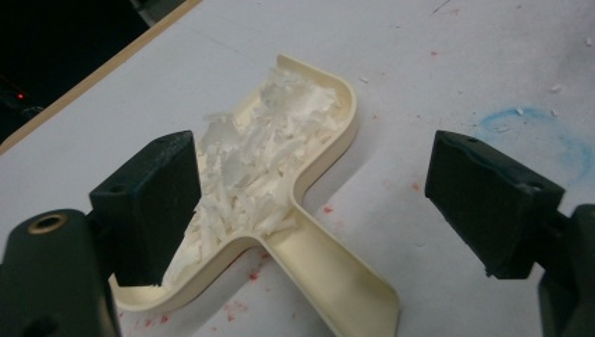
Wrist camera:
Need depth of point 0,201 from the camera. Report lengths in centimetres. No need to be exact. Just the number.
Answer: 28
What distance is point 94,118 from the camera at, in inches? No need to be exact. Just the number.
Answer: 12
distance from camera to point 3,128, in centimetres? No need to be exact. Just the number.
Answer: 118
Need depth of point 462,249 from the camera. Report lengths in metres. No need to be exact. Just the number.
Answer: 0.13
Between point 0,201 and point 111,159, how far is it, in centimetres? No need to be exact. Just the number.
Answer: 13
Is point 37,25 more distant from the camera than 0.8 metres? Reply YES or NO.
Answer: YES
